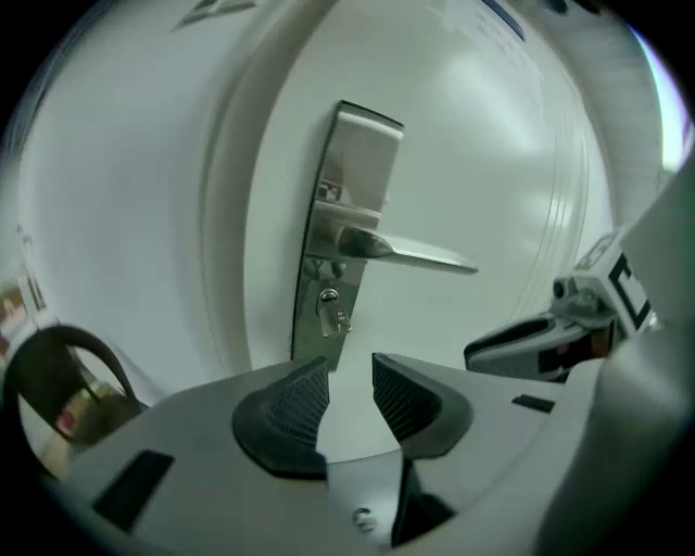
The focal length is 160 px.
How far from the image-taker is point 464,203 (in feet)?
0.58

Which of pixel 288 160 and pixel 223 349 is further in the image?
pixel 223 349

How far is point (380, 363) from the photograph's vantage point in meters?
0.09

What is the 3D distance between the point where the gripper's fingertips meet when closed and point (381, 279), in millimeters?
103

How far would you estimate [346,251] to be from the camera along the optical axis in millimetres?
111

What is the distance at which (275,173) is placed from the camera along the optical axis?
0.13 m

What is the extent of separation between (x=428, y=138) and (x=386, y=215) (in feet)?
0.35

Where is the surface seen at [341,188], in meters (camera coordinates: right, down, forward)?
(-0.006, -0.078, 0.137)

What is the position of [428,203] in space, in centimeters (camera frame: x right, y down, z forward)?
(9.2, -8.3, 17.1)

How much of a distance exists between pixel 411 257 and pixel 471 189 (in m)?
0.17

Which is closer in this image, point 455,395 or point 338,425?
point 455,395

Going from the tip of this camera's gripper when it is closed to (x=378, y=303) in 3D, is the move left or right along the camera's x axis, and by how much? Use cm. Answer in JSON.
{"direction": "right", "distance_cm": 3.0}

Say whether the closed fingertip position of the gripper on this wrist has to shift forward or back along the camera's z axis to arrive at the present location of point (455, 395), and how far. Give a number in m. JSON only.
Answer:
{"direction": "back", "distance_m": 0.070}

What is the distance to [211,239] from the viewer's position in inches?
7.18

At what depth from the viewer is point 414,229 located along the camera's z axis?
0.18 m

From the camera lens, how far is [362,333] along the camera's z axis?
0.724 ft

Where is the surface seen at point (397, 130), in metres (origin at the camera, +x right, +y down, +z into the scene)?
(0.049, -0.144, 0.128)

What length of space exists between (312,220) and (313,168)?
0.05m

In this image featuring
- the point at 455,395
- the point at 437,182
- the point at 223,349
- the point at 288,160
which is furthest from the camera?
the point at 223,349

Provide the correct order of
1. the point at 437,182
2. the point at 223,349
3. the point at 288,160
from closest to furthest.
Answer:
the point at 288,160, the point at 437,182, the point at 223,349

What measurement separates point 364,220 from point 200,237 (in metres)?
0.23

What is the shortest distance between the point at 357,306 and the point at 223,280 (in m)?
0.19

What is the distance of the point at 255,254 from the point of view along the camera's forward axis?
15.3cm

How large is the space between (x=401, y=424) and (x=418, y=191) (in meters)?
0.20

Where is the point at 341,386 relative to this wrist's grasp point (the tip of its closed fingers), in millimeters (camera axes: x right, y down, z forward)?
(-21, 145, 149)

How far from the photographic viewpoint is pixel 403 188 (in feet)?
0.53
